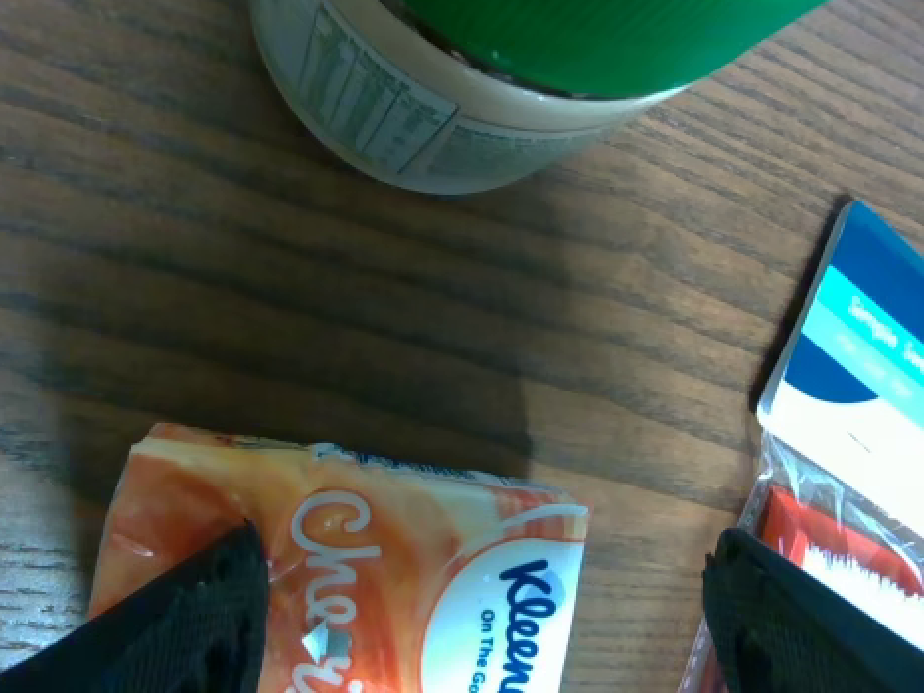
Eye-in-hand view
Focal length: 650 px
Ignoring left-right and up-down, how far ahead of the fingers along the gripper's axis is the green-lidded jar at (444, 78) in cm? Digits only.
0.8
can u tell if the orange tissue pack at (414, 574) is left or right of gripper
left
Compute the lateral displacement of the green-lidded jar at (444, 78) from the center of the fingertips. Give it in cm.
left 0.4
